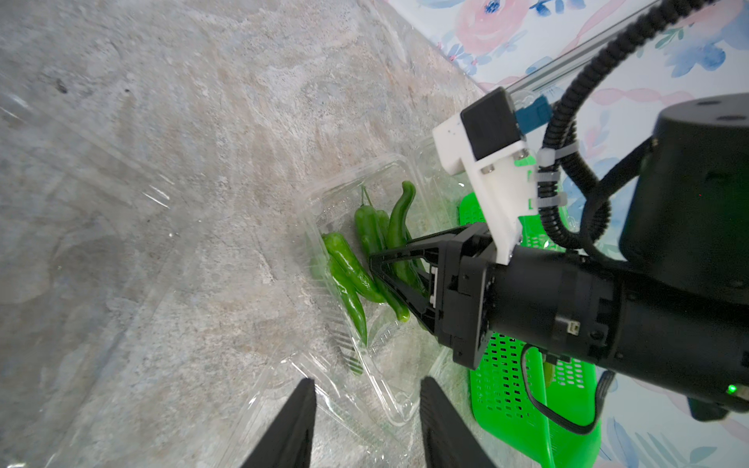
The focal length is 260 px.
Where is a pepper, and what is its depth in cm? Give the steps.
Position in the image: (339, 249)
Edge pixels: (328, 233), (374, 301)
Size in pixels = √((374 − 328)² + (301 − 233)²) = 82 px
Actual size ≈ 6.8 cm
Distance from the camera = focal length × actual size ÷ size in pixels = 260 × 6.8 ÷ 82 = 21.6 cm
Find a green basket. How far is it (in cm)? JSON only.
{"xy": [505, 413], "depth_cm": 29.4}
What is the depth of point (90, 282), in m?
0.13
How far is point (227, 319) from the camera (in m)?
0.17
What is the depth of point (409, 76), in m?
0.38
